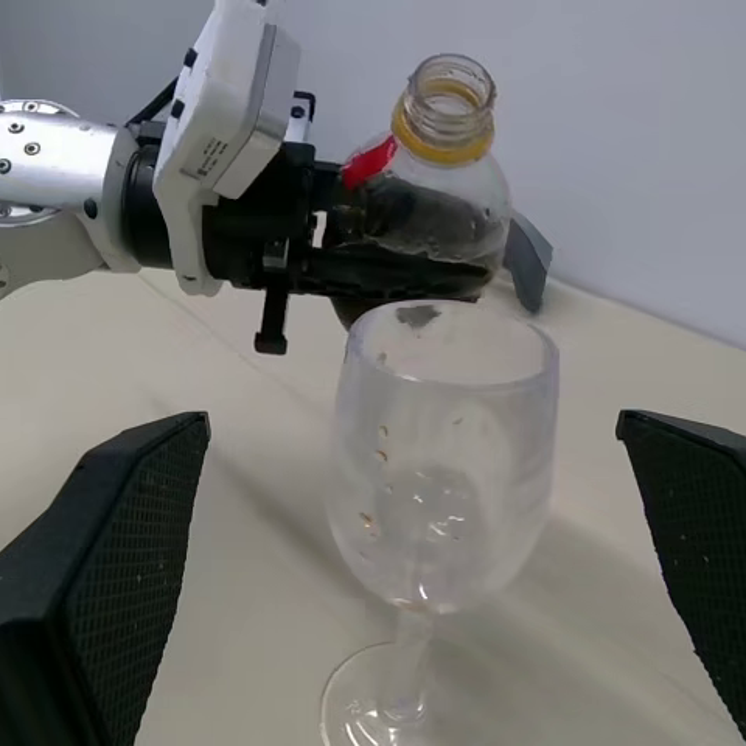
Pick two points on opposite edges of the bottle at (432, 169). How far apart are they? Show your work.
True span ≈ 6.6 cm
Edges: (412, 254), (460, 54)
Apparent span = √((460 − 412)² + (254 − 54)²) = 206 px
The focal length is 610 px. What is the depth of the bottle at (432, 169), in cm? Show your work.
Distance = focal length × true span / apparent span = 610 × 6.6 / 206 = 19.5 cm
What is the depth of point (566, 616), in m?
0.312
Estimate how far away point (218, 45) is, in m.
0.171
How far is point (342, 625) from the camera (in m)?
0.299
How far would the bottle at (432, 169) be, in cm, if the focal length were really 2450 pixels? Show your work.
Distance = focal length × true span / apparent span = 2450 × 6.6 / 206 = 78.5 cm
